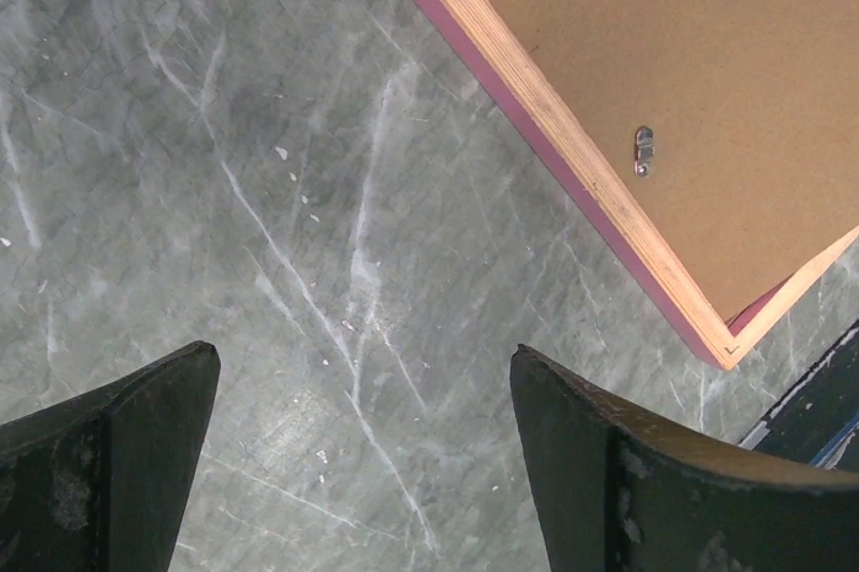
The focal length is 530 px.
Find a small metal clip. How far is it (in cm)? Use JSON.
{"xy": [646, 136], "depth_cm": 24.9}
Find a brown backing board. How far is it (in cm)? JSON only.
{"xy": [757, 75], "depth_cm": 26.1}
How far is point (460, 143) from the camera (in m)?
0.24
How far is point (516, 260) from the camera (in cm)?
26.0
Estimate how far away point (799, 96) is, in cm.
27.1
